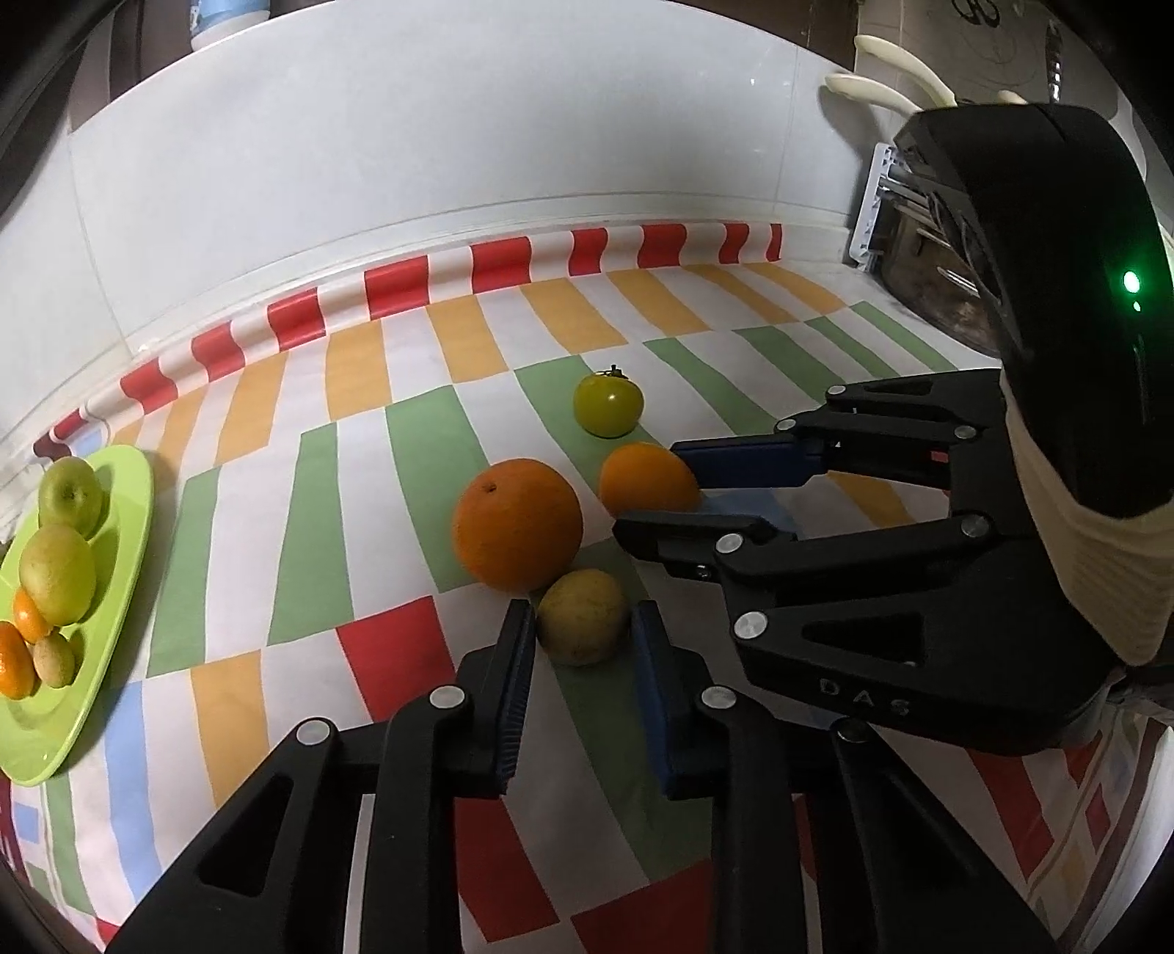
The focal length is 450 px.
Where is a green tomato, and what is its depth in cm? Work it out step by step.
Location: (607, 404)
Edges: (582, 379), (633, 430)
Apparent size = √((633 − 582)² + (430 − 379)²) = 72 px
Physical size ≈ 3.1 cm
Distance from the camera = focal length × physical size ÷ apparent size = 450 × 3.1 ÷ 72 = 19.4 cm
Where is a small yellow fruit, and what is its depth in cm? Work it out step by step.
Location: (584, 624)
Edges: (579, 570), (587, 665)
Apparent size = √((587 − 579)² + (665 − 570)²) = 95 px
Physical size ≈ 2.7 cm
Distance from the camera = focal length × physical size ÷ apparent size = 450 × 2.7 ÷ 95 = 12.8 cm
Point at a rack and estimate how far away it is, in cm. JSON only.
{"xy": [881, 206], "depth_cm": 34.2}
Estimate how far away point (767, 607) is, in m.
0.09
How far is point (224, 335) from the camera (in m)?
0.22
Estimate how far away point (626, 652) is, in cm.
13.4
